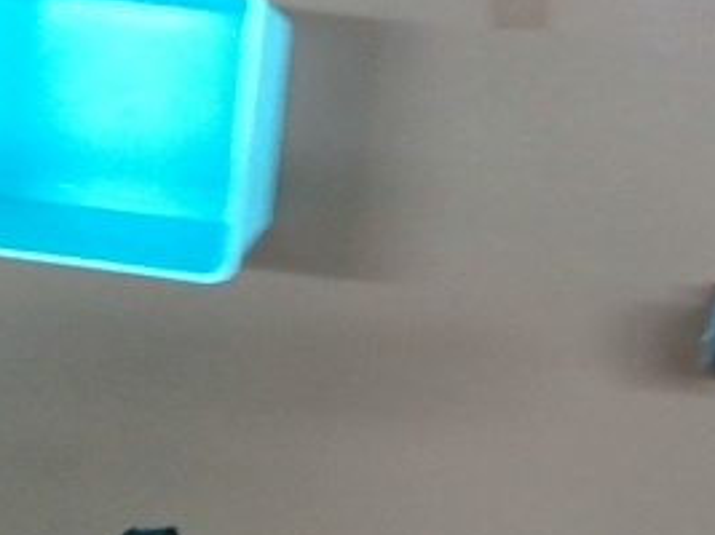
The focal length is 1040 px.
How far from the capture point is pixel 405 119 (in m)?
0.442

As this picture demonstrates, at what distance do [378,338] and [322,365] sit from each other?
0.027m

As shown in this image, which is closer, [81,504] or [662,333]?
[662,333]

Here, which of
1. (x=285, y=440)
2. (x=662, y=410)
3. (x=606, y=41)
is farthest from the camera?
(x=285, y=440)

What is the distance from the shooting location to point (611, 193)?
0.432 m

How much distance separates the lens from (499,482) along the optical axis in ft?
1.532

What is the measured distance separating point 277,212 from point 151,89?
75 millimetres

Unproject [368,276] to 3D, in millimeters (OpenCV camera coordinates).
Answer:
(6, 4, 458)

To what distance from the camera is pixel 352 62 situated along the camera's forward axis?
1.447ft

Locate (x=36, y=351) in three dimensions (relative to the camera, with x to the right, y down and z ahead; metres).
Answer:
(-0.136, 0.035, 0.491)

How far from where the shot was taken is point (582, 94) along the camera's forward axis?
426 mm

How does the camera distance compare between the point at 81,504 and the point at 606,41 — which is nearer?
the point at 606,41

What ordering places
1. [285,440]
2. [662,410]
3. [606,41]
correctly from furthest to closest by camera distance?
[285,440] → [662,410] → [606,41]

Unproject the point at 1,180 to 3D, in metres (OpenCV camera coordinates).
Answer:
(-0.150, -0.039, 0.481)

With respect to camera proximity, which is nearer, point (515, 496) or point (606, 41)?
point (606, 41)

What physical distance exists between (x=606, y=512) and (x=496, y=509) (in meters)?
0.049

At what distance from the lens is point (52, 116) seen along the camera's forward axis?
0.472 m

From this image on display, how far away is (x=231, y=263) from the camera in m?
0.388

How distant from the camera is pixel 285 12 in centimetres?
44.2

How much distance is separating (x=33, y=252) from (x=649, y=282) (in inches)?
9.56

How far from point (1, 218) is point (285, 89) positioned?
0.122 metres

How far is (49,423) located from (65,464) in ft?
0.063

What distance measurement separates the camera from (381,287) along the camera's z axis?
45.8 centimetres
